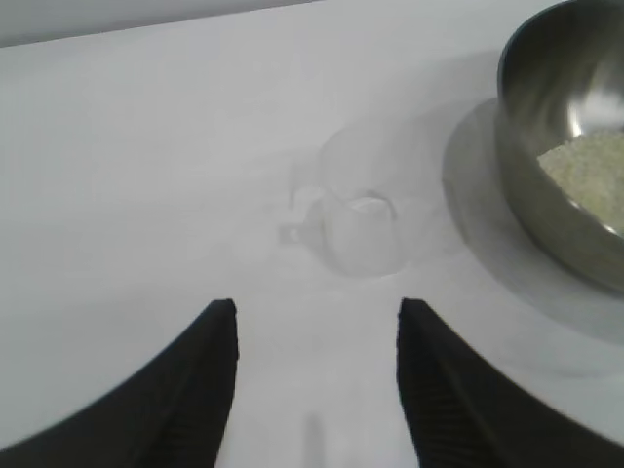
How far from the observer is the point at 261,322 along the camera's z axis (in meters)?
0.30

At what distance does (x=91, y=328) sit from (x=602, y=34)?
377mm

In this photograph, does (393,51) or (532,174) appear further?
(393,51)

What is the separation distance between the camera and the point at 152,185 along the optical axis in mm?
345

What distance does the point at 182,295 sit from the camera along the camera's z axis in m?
0.30

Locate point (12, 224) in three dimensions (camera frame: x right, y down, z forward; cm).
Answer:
(-19.6, 0.2, 32.5)

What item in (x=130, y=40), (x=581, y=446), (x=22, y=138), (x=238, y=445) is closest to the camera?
(x=581, y=446)

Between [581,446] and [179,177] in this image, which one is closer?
[581,446]

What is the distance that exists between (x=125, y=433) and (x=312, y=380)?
0.730 ft

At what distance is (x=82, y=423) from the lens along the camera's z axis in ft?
0.23

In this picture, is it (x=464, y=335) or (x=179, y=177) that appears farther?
(x=179, y=177)

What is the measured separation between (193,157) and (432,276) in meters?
0.18

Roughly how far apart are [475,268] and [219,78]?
24.3 cm

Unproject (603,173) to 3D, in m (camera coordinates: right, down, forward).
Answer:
(0.204, -0.034, 0.364)

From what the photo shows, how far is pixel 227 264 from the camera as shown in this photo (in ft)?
1.04

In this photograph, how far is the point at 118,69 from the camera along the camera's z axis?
402 mm

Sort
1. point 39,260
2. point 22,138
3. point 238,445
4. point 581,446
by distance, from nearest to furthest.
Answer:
point 581,446, point 238,445, point 39,260, point 22,138

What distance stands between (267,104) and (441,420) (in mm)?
332

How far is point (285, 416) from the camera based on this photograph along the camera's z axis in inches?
10.64

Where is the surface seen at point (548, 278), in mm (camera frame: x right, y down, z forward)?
(146, 36, 321)

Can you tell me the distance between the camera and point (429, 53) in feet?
1.41

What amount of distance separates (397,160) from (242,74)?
0.14 m

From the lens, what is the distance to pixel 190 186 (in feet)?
1.13
